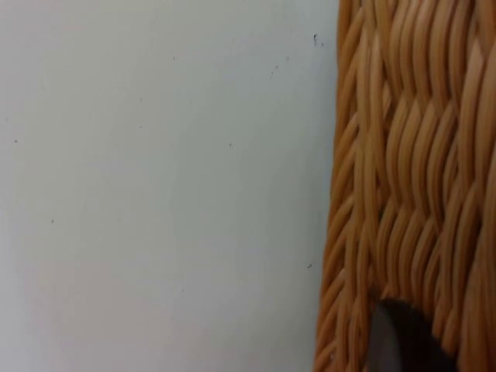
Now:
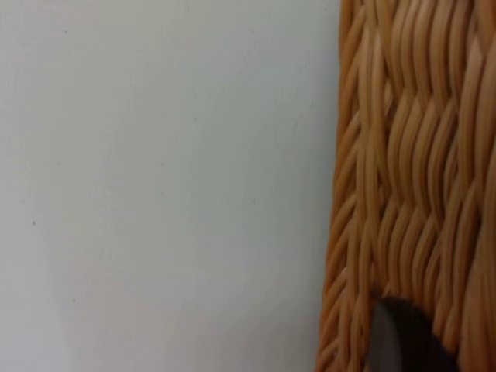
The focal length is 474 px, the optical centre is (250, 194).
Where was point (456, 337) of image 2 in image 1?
on the gripper
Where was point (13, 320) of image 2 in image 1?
out of view
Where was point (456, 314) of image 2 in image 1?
on the gripper
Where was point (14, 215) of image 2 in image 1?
out of view
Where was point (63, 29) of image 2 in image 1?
out of view
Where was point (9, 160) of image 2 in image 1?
out of view
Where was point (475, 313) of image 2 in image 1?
on the gripper
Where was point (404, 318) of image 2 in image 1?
on the gripper
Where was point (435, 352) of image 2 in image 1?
on the gripper
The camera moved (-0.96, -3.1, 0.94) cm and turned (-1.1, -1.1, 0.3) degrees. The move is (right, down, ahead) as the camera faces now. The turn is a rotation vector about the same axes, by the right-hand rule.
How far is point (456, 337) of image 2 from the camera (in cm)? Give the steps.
Match in image 1: it moves with the camera, so can't triangulate
Estimated depth ≈ 9.7 cm
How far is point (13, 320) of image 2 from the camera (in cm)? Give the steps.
Match in image 1: out of view, so can't triangulate
Estimated depth ≈ 17.7 cm
